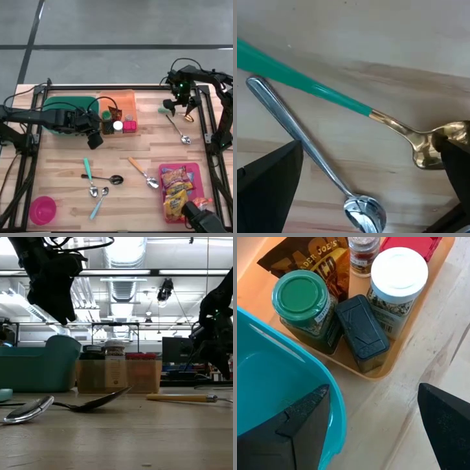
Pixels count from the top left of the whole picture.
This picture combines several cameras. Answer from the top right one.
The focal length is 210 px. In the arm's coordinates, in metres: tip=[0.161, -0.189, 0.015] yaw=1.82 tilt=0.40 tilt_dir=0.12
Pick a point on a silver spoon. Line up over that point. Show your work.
Silver spoon: at (311, 153)
Spot straight below the gripper: (377, 117)
Offset right in the image ≈ -0.045 m
Offset up in the image ≈ -0.040 m
Image right, in the arm's axes = (cos(yaw), sin(yaw)) = (cos(1.82), sin(1.82)) = (-0.247, 0.969)
Image up, in the arm's axes = (-sin(yaw), cos(yaw)) = (-0.969, -0.247)
Move = offset right × image right + offset up × image up = -0.045 × (-0.247, 0.969) + (-0.040) × (-0.969, -0.247) = (0.050, -0.034) m
New position = tip + move = (0.161, -0.189) + (0.050, -0.034) = (0.211, -0.223) m
Distance to move = √(0.050² + (-0.034)²) = 0.060 m
Lined up to begin with (within 0.02 m)? 0.060 ≥ 0.02, so no
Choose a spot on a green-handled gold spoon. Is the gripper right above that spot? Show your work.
Green-handled gold spoon: at (345, 100)
Spot straight below the gripper: (377, 117)
Offset right in the image ≈ -0.018 m
Offset up in the image ≈ 0.013 m
Image right, in the arm's axes = (cos(yaw), sin(yaw)) = (cos(1.82), sin(1.82)) = (-0.247, 0.969)
Image up, in the arm's axes = (-sin(yaw), cos(yaw)) = (-0.969, -0.247)
Move = offset right × image right + offset up × image up = -0.018 × (-0.247, 0.969) + 0.013 × (-0.969, -0.247) = (-0.008, -0.021) m
New position = tip + move = (0.161, -0.189) + (-0.008, -0.021) = (0.153, -0.210) m
Distance to move = √((-0.008)² + (-0.021)²) = 0.022 m
Lined up (within 0.02 m)? 0.022 ≥ 0.02, so no
